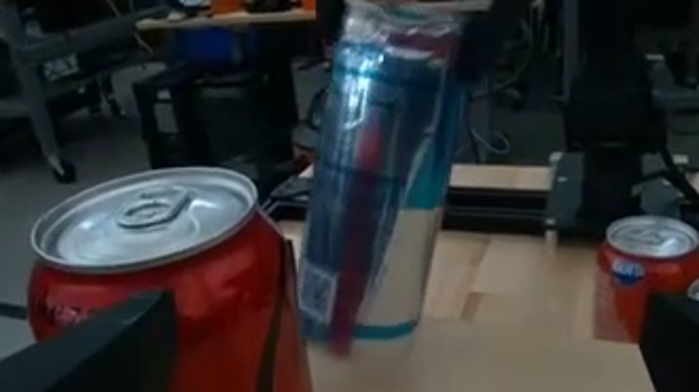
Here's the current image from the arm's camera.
Q: If the red can seen at x=164, y=229 tows the silver-and-blue can seen at x=395, y=102 behind it, which way is the pair heading in the image, right or left?
(A) right
(B) left
A: (B) left
Q: Which of left or right would make the claim 'the red can seen at x=164, y=229 isn't on the gripper's ___' a lie, judging by the camera view?
(A) left
(B) right
A: (A) left
